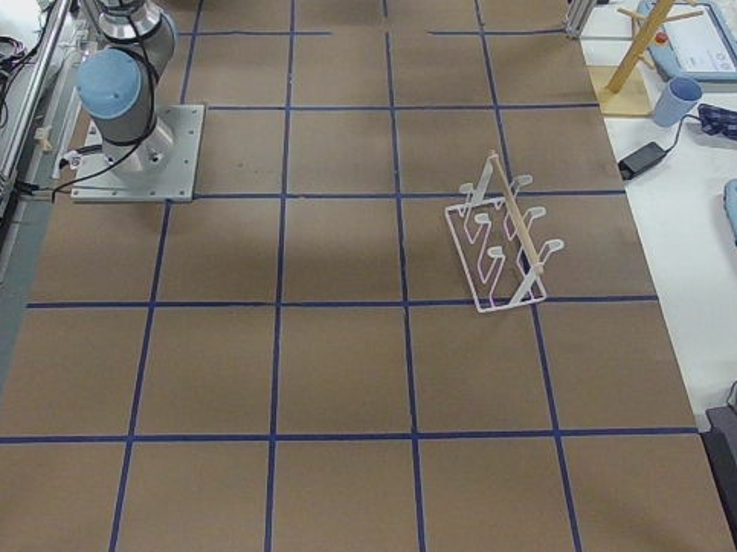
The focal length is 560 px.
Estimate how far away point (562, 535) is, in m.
0.870
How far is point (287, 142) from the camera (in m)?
1.255
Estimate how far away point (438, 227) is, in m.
1.145
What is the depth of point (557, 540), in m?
0.867
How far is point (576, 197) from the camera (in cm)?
117.2
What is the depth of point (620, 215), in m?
1.150
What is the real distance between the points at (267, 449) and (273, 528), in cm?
11.7
